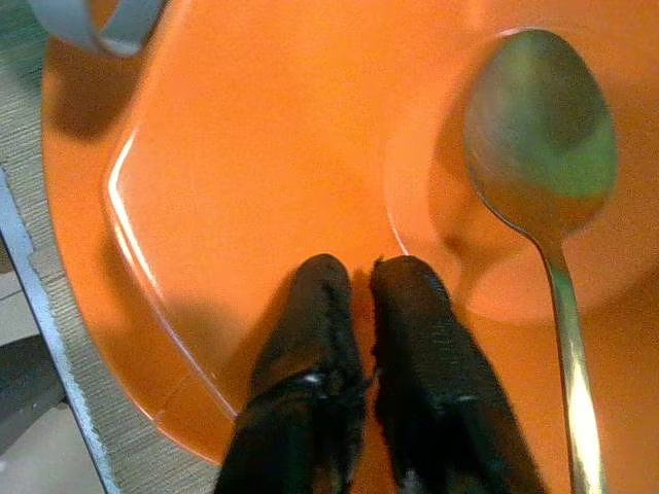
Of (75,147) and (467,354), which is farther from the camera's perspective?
(75,147)

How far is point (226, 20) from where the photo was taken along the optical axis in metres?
0.092

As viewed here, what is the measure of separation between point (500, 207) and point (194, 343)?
8.5cm

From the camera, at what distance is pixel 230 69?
0.322ft

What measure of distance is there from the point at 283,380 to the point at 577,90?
109mm

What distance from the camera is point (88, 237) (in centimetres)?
10.9

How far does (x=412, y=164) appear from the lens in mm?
126

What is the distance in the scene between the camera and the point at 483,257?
0.407 feet

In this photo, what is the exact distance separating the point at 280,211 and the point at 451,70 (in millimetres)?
67

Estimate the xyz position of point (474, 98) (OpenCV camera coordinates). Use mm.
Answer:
(42, -42, 120)

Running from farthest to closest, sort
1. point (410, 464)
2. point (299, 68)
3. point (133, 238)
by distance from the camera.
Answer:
point (299, 68), point (133, 238), point (410, 464)

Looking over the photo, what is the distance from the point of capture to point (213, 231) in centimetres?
9.8

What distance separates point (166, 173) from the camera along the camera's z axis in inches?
3.62

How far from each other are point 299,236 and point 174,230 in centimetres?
3.2

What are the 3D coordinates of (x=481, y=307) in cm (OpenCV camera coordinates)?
(4.5, 1.9, 12.3)

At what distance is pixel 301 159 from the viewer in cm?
11.4

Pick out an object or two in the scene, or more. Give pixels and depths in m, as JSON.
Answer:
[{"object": "spoon", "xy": [541, 154], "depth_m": 0.110}]
